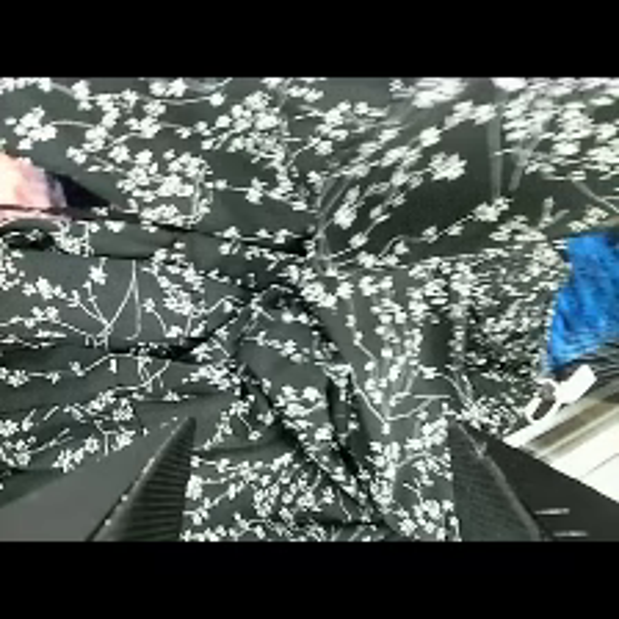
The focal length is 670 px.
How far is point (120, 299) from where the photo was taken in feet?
1.14

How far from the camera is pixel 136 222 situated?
361 mm

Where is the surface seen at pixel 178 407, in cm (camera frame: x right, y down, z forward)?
(-6.4, 4.7, 36.9)

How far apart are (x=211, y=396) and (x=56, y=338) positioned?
0.302 feet

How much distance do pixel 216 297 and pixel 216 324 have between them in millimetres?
16

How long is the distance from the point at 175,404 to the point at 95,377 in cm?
4.7

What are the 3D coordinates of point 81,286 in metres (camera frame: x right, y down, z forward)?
(-0.108, -0.019, 0.338)

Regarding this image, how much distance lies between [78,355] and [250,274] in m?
0.11

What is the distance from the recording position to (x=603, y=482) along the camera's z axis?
608 millimetres

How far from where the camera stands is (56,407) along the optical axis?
0.34 m

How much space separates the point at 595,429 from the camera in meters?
0.60

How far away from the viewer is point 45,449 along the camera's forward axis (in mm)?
334

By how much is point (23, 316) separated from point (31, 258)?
2.9 centimetres

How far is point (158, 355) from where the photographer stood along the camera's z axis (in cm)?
36.4

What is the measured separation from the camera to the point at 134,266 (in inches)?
13.78

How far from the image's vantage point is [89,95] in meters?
0.34

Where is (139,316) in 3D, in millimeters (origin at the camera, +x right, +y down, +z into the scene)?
(-82, -4, 353)

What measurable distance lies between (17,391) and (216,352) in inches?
4.24
